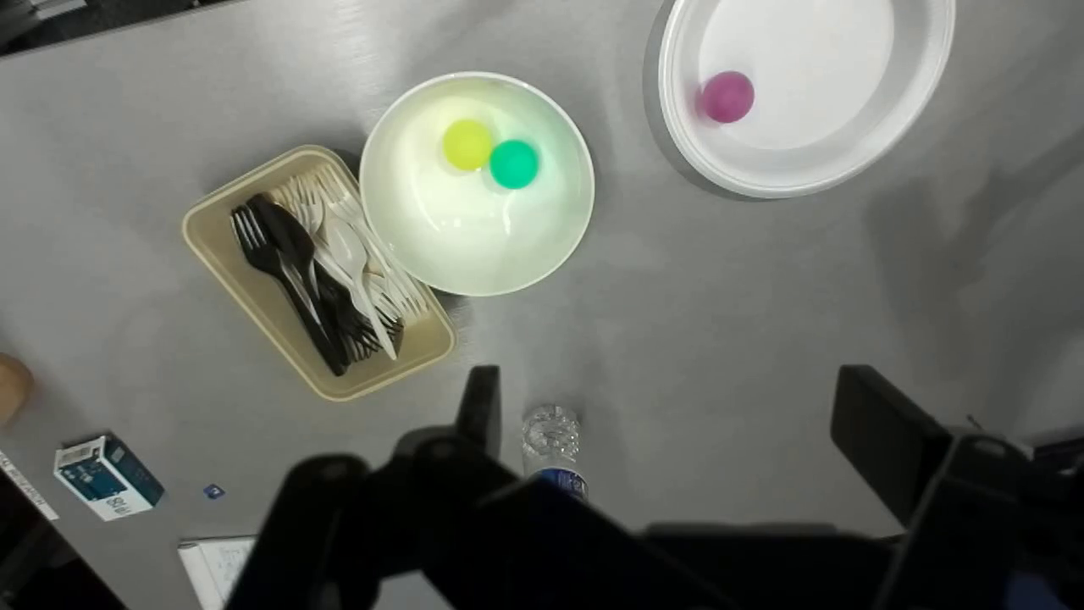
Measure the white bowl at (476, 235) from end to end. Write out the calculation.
Actual size ≈ 17.5 cm
Edges: (395, 102), (559, 265)
Size in the image = sqrt((559 - 395)^2 + (265 - 102)^2) = 231 px
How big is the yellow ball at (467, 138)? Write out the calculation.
Actual size ≈ 3.9 cm
Edges: (467, 119), (467, 170)
Size in the image = 170 - 119 = 51 px
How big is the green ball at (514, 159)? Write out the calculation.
Actual size ≈ 3.8 cm
Edges: (514, 140), (514, 189)
Size in the image = 189 - 140 = 49 px
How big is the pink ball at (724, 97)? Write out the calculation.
Actual size ≈ 4.0 cm
Edges: (701, 97), (754, 97)
Size in the image = 754 - 701 = 53 px
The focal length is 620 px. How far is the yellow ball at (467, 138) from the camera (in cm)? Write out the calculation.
Distance from the camera = focal length * actual size / size in the image = 620 * 3.9 / 51 = 47.4 cm
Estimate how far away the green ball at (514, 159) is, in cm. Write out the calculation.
Distance from the camera = focal length * actual size / size in the image = 620 * 3.8 / 49 = 48.1 cm
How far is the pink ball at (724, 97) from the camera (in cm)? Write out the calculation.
Distance from the camera = focal length * actual size / size in the image = 620 * 4.0 / 53 = 46.8 cm
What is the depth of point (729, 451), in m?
0.724
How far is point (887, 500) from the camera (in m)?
0.135
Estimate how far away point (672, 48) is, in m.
0.479
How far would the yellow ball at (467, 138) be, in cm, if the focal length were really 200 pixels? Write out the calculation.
Distance from the camera = focal length * actual size / size in the image = 200 * 3.9 / 51 = 15.3 cm
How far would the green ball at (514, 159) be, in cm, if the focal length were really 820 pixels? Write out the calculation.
Distance from the camera = focal length * actual size / size in the image = 820 * 3.8 / 49 = 63.6 cm
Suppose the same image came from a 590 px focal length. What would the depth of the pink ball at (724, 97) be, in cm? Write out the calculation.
Distance from the camera = focal length * actual size / size in the image = 590 * 4.0 / 53 = 44.5 cm
